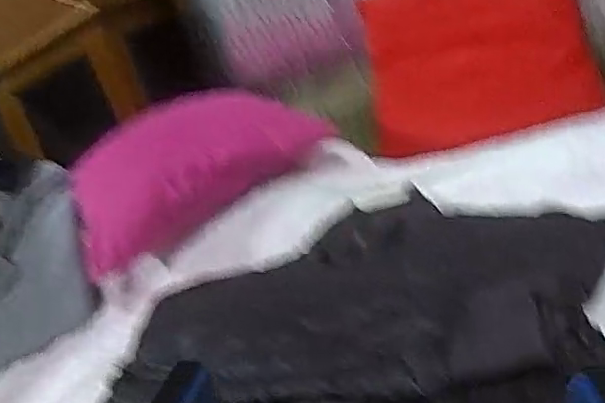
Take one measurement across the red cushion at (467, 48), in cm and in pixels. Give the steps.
Physical span ≈ 38.6 cm
Opposite edges: (374, 74), (580, 17)
Span in the image = sqrt((580 - 374)^2 + (74 - 17)^2) = 214 px
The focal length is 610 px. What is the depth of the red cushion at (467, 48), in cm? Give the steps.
Distance from the camera = focal length * physical span / span in the image = 610 * 38.6 / 214 = 110.0 cm
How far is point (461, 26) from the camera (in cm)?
103.8
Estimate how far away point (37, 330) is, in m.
0.822
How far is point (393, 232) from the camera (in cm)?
70.6
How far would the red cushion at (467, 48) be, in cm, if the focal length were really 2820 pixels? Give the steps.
Distance from the camera = focal length * physical span / span in the image = 2820 * 38.6 / 214 = 508.7 cm
